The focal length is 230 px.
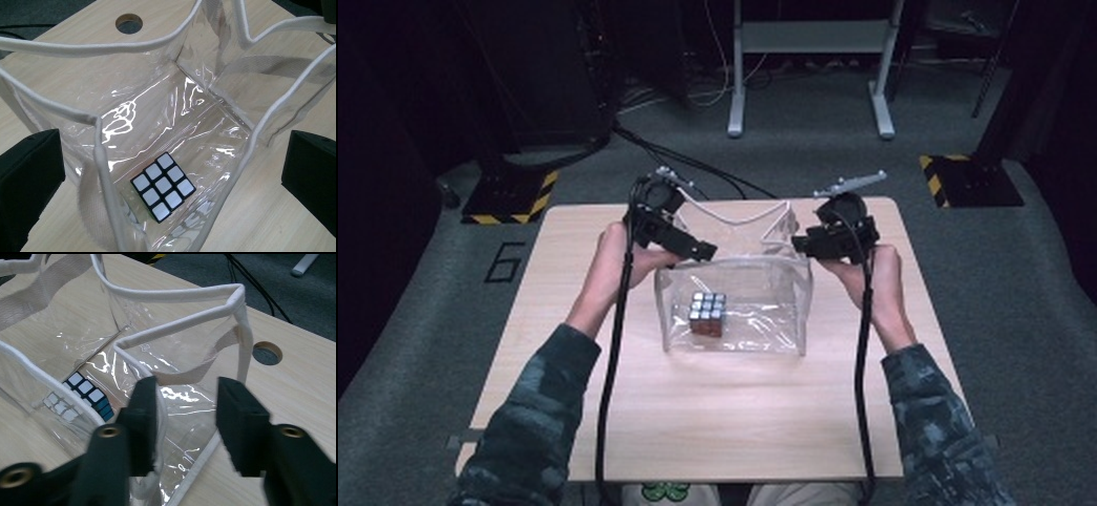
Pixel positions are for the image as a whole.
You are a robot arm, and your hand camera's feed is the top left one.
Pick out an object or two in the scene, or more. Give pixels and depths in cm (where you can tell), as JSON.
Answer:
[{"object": "cube", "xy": [164, 186], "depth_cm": 25.5}, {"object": "bag", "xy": [72, 50]}]

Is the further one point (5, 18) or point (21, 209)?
point (5, 18)

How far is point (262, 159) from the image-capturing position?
1.121 ft

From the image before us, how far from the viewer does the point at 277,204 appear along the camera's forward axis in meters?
0.32

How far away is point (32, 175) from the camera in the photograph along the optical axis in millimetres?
67

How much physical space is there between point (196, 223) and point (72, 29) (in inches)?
14.81

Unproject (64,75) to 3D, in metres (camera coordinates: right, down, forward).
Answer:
(-0.169, -0.083, 0.359)

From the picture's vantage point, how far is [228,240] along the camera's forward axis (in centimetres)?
29.7

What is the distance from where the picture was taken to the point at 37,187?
2.75 inches

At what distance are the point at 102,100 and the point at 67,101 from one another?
0.176ft

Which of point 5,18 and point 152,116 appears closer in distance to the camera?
point 152,116

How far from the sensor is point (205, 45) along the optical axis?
408 mm

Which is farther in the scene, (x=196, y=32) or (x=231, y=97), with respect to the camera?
(x=196, y=32)

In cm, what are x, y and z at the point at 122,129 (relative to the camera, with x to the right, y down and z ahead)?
(-6.8, 0.5, 33.4)

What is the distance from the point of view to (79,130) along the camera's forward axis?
12.84 inches

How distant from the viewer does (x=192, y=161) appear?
0.33m

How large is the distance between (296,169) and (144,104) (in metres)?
0.28

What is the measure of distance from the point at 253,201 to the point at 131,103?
223 millimetres
